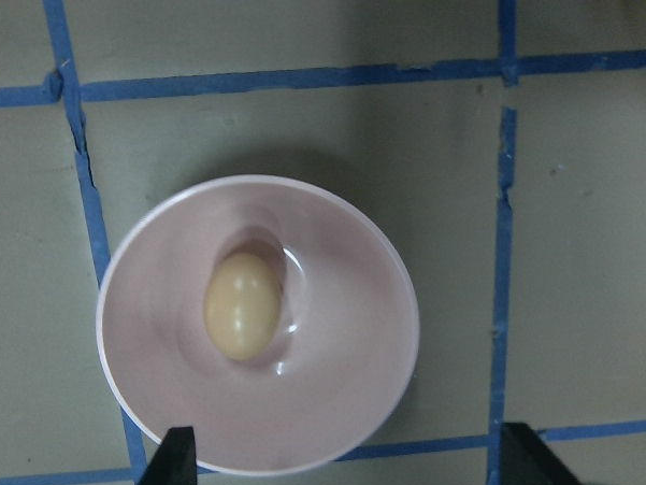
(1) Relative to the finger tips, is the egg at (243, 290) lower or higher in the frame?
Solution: higher
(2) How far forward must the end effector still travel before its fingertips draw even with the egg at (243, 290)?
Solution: 4.0 in
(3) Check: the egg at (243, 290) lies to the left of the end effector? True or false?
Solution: true
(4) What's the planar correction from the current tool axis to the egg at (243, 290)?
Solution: left by 1.8 in, then up by 1.2 in
